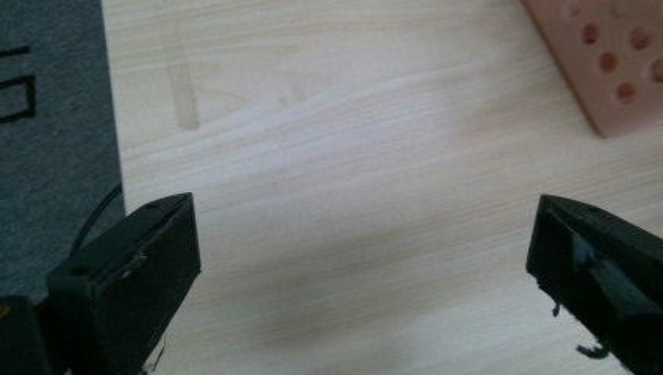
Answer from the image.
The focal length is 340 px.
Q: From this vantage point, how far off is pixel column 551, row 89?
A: 167 millimeters.
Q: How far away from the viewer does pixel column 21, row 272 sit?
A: 744 millimeters.
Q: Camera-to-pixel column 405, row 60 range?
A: 169 millimeters.
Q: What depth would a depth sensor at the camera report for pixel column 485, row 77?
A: 168 millimeters.
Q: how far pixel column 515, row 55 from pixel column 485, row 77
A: 21 millimeters.
